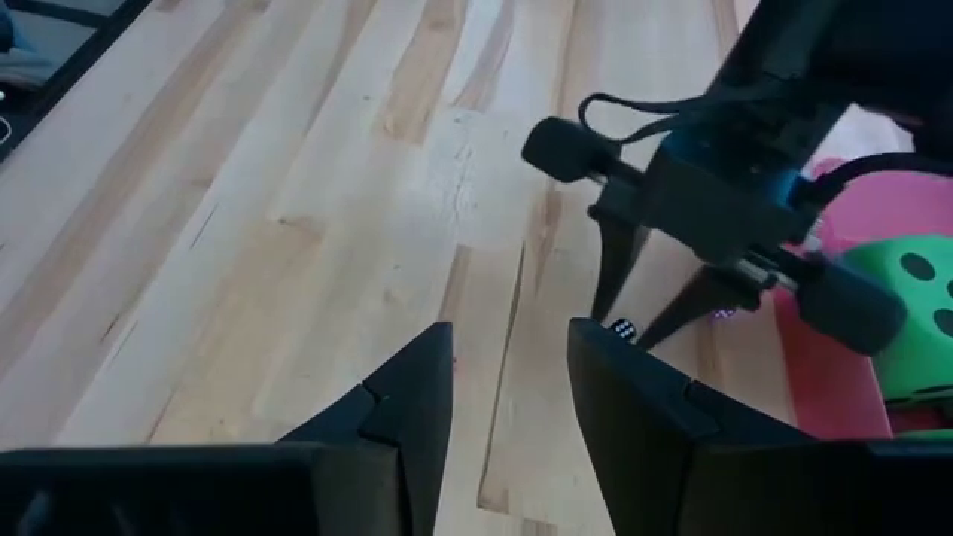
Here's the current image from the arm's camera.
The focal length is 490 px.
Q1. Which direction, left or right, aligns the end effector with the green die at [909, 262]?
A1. right

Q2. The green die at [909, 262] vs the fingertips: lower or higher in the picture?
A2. higher

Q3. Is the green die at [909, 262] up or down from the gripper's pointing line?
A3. down

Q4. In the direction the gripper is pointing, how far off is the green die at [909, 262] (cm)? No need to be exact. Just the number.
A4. 14

